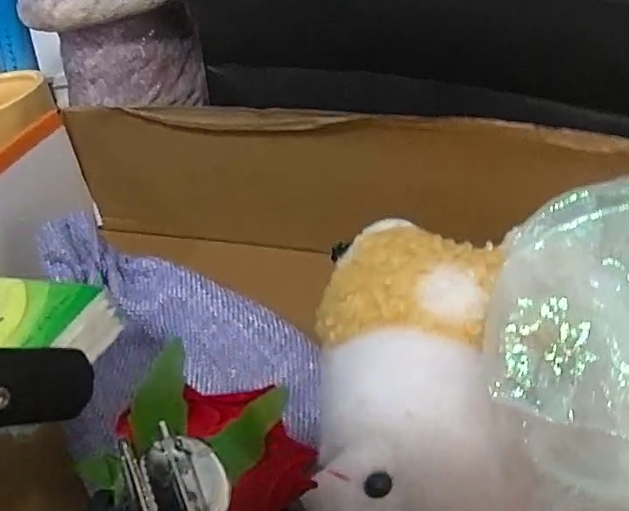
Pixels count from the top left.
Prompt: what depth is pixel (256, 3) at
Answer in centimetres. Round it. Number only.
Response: 33

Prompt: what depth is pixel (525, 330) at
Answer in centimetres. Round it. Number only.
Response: 12

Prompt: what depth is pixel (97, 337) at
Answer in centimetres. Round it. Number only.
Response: 17

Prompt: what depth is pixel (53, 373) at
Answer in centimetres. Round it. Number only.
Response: 13

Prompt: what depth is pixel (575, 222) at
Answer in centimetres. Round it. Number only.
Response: 13

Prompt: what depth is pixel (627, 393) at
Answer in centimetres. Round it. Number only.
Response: 11

